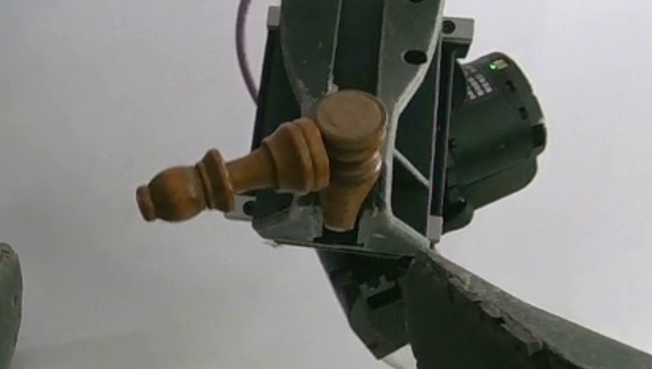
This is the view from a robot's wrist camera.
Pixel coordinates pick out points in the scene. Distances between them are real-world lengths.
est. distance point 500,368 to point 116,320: 721 mm
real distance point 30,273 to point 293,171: 664 mm
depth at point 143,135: 723 mm
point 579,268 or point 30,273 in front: Point 30,273
